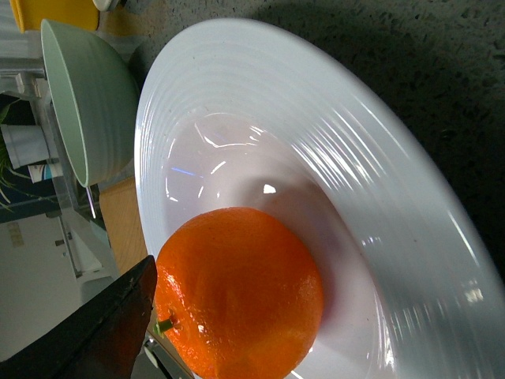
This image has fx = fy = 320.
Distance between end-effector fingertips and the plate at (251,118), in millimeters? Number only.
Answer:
48
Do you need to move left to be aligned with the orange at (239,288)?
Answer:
yes
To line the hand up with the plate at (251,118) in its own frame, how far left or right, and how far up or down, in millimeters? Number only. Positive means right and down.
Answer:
(-8, -39)
